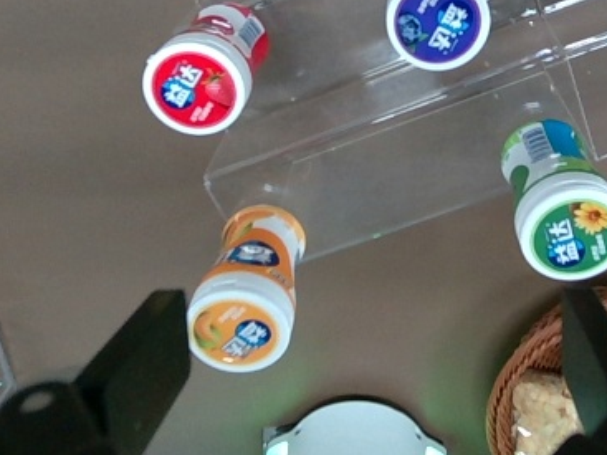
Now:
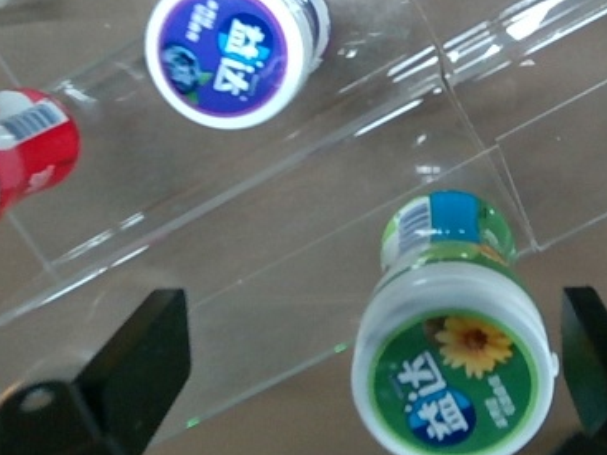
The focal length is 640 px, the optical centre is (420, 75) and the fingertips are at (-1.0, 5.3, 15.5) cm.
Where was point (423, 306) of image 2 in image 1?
[570, 196]
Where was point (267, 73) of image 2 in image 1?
[463, 39]
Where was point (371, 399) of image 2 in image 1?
[531, 240]
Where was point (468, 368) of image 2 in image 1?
[587, 229]
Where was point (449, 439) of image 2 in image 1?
[567, 263]
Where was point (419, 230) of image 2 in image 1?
[542, 146]
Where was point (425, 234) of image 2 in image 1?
[549, 149]
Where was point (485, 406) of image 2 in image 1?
[590, 249]
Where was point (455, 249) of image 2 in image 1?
[577, 163]
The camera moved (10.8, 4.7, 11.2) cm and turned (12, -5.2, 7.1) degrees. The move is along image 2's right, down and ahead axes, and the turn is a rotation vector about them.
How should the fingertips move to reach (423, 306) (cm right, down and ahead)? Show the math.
Same point in image 1: (570, 196)
Lens distortion: small
Without the rotation = (570, 196) rotated by (-12, 5.2, -7.1) degrees = (669, 322)
Shift in x = 669 − 423 = 246 px
Pixels from centre = 669 − 420 = 249 px
Depth = (focal length × move right − pixels from centre × move ahead) ÷ shift = (640 × 10.8 − 249 × 11.2) ÷ 246 = (6912 − 2788.8) ÷ 246 = 4123.2 ÷ 246 = 16.8 cm
Right of the camera = (x − centre x) × depth ÷ focal length = (423 − 420) × 16.8 ÷ 640 = 0.1 cm
Down from the camera = (y − centre y) × depth ÷ focal length = (306 − 75) × 16.8 ÷ 640 = 6.1 cm
From the fingertips = (right, down, depth) − fingertips = (0.1, 6.1, 16.8) − (-1.0, 5.3, 15.5) = (1.1, 0.8, 1.3) cm
Would the fingertips close on that exact spot? maybe
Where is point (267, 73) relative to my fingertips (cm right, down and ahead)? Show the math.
Same point in image 1: (463, 39)
Lens distortion: small
Without the rotation = (463, 39) rotated by (-12, 5.2, -7.1) degrees = (526, 165)
Shift in x = 526 − 267 = 259 px
Pixels from centre = 526 − 420 = 106 px
Depth = (focal length × move right − pixels from centre × move ahead) ÷ shift = (640 × 10.8 − 106 × 11.2) ÷ 259 = (6912 − 1187.2) ÷ 259 = 5724.8 ÷ 259 = 22.1 cm
Right of the camera = (x − centre x) × depth ÷ focal length = (267 − 420) × 22.1 ÷ 640 = -5.3 cm
Down from the camera = (y − centre y) × depth ÷ focal length = (73 − 75) × 22.1 ÷ 640 = -0.1 cm
From the fingertips = (right, down, depth) − fingertips = (-5.3, -0.1, 22.1) − (-1.0, 5.3, 15.5) = (-4.3, -5.4, 6.6) cm
Would the fingertips close on that exact spot? no
